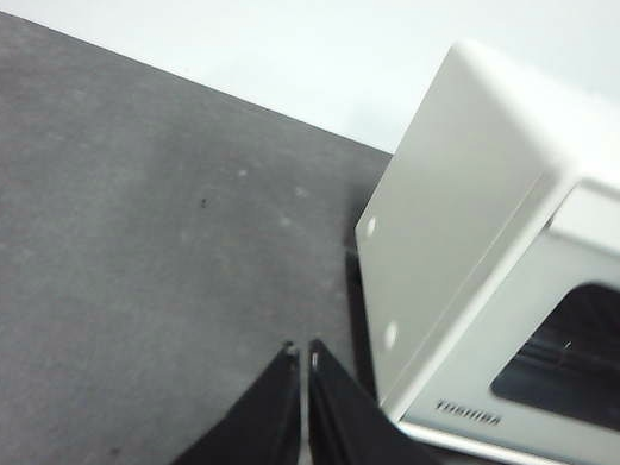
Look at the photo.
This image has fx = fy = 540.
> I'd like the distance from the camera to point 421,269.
12.7 inches
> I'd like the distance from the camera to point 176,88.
25.7 inches
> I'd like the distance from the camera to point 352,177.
25.1 inches
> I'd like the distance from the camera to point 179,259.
15.8 inches
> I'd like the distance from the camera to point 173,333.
13.5 inches
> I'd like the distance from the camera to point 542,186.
9.2 inches
